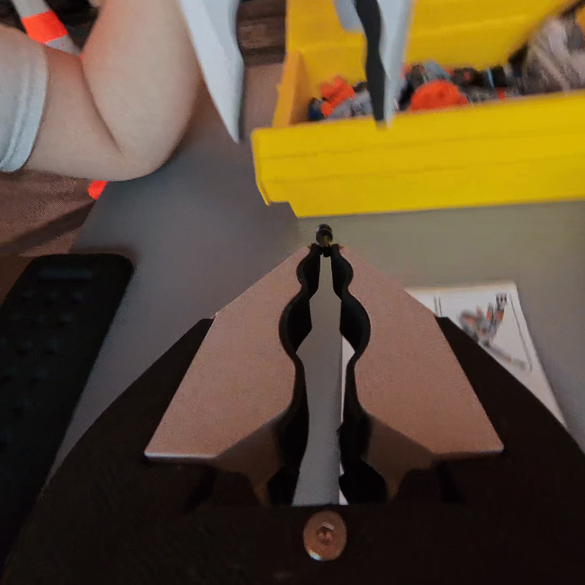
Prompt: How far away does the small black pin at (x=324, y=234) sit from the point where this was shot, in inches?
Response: Seen from the camera, the small black pin at (x=324, y=234) lies at a depth of 6.0 inches.

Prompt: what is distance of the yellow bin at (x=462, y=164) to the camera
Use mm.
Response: The estimated depth of the yellow bin at (x=462, y=164) from the camera is 247 millimetres.

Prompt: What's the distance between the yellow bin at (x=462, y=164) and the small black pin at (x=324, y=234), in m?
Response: Straight-line distance, the yellow bin at (x=462, y=164) to the small black pin at (x=324, y=234): 0.159 metres.

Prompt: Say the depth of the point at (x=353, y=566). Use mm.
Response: Measured from the camera, the point at (x=353, y=566) is 48 millimetres away.

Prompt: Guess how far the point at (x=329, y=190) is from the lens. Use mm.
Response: The point at (x=329, y=190) sits 288 millimetres from the camera.

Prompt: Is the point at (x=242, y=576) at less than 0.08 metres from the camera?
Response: Yes.

